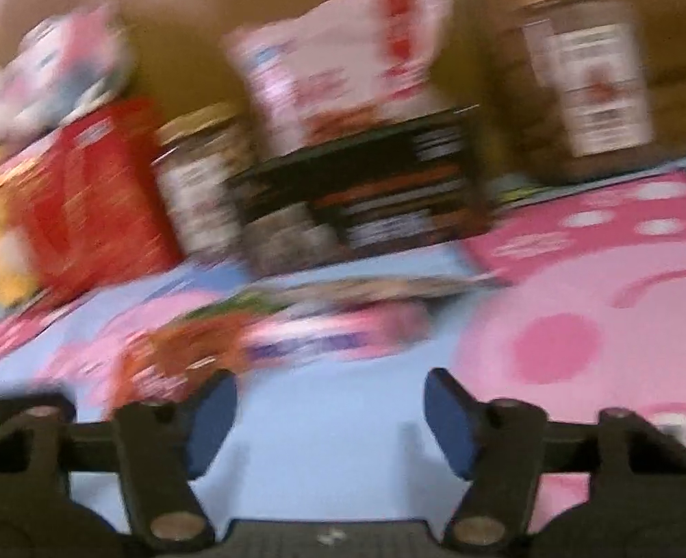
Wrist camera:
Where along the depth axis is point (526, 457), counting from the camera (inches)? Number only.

3.0

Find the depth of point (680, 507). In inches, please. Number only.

2.1

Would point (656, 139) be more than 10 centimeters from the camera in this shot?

Yes

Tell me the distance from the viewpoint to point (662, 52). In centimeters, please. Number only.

43.3

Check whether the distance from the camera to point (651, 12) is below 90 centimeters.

Yes

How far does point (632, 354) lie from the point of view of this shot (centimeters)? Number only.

18.0

